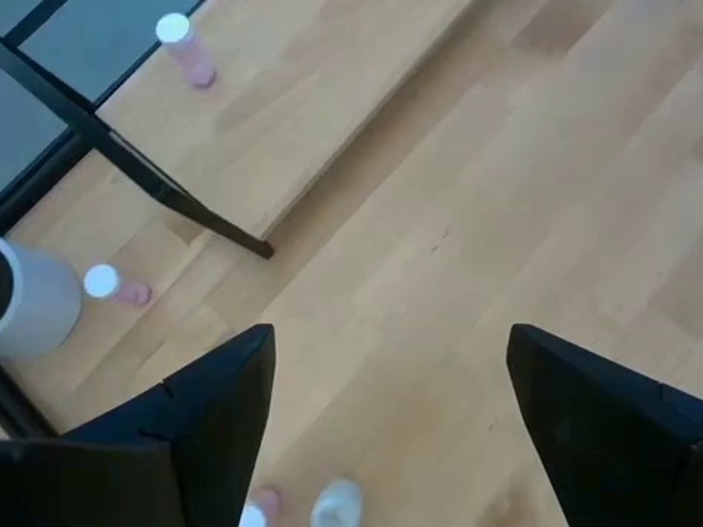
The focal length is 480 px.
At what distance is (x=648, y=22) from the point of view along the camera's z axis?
0.450 metres

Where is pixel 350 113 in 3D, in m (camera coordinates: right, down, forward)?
(-0.001, -0.127, 0.402)

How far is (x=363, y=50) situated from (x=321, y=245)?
17.4 cm

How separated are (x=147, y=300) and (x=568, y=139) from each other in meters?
0.407

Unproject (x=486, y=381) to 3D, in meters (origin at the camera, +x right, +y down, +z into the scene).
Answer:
(0.110, 0.096, 0.385)

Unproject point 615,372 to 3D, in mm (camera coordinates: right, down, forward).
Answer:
(44, 18, 79)

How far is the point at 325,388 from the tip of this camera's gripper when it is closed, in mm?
298

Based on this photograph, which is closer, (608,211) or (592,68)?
(608,211)

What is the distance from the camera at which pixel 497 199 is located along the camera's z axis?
42.1 cm

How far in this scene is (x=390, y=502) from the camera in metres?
0.369

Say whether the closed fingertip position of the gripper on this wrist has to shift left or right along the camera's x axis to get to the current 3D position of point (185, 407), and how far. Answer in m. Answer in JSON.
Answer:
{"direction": "left", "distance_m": 0.033}

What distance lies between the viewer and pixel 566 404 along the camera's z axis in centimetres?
8.2

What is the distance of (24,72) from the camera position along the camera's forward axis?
0.896ft

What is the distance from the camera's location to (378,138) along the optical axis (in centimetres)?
44.3

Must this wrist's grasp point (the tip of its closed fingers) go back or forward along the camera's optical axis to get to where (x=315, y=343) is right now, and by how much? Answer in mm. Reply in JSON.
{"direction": "forward", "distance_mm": 294}

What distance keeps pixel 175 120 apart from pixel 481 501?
0.405 metres

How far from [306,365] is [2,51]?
298mm

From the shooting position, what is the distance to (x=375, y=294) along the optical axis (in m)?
0.409

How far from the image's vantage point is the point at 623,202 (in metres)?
0.411

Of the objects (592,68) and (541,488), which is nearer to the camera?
(541,488)

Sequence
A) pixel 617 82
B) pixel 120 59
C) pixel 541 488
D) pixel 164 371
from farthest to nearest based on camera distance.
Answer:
pixel 120 59
pixel 617 82
pixel 164 371
pixel 541 488

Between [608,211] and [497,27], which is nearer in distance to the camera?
[608,211]

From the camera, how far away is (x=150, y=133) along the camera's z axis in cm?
41.3

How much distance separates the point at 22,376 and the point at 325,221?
305 millimetres

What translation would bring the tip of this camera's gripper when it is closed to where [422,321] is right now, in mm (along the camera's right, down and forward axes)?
(51, 29, 291)

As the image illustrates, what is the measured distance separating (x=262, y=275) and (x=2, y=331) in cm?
20.2

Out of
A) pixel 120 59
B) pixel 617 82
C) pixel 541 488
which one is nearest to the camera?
pixel 541 488
